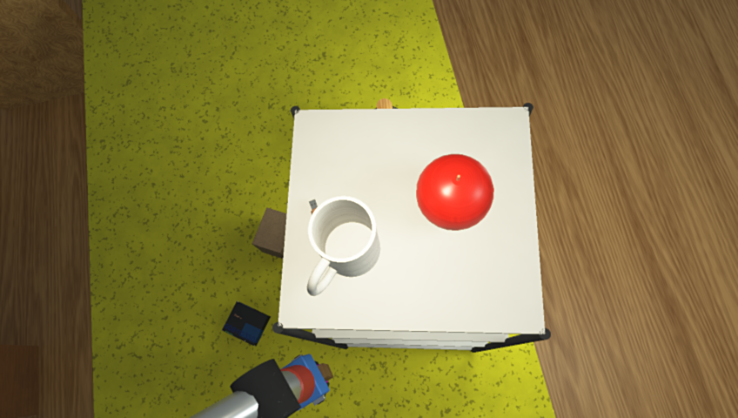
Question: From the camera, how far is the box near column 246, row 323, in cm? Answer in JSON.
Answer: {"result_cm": 114.4}

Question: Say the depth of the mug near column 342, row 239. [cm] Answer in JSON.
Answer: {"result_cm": 57.0}

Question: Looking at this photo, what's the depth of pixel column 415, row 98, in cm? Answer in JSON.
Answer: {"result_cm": 131.3}

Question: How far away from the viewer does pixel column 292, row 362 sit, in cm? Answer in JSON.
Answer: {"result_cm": 88.9}

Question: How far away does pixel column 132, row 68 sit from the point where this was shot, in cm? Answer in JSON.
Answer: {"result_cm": 141.0}

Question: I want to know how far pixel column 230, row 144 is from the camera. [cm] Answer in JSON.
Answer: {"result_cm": 131.5}

